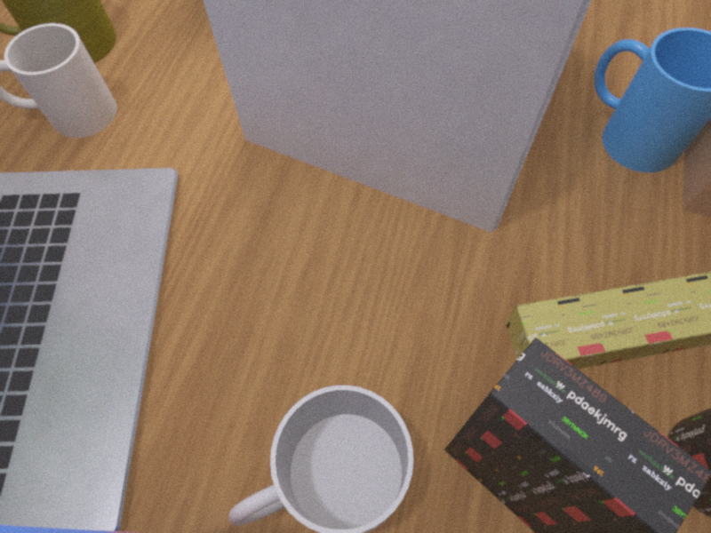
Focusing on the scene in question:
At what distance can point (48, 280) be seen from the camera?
45.9cm

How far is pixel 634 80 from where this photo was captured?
47.2cm

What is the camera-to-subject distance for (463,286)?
0.463 metres

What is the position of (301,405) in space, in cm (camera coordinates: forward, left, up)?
(34.3, 3.5, -8.9)

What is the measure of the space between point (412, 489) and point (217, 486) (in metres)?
0.143

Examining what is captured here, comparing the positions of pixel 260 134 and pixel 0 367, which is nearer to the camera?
pixel 0 367

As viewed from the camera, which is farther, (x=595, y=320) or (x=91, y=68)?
(x=91, y=68)

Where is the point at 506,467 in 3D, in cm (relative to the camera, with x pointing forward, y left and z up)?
(31.5, -8.9, -11.9)

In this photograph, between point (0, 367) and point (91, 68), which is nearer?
point (0, 367)

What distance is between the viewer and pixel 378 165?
1.574 feet

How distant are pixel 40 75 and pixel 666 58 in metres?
0.562

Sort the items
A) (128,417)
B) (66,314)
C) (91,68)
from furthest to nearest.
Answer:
(91,68) → (66,314) → (128,417)

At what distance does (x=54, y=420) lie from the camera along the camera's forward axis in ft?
1.327

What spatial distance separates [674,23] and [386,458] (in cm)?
58.3

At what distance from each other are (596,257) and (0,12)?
727 mm

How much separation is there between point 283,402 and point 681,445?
0.943ft

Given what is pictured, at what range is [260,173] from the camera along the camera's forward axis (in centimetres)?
52.4

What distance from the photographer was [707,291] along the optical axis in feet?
1.360

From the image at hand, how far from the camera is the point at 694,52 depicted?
471 millimetres

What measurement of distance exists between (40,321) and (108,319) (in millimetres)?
56

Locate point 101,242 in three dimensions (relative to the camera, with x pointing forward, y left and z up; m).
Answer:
(0.477, 0.227, 0.022)

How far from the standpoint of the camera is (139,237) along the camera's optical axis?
1.569ft

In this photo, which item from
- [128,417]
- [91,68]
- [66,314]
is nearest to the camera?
[128,417]
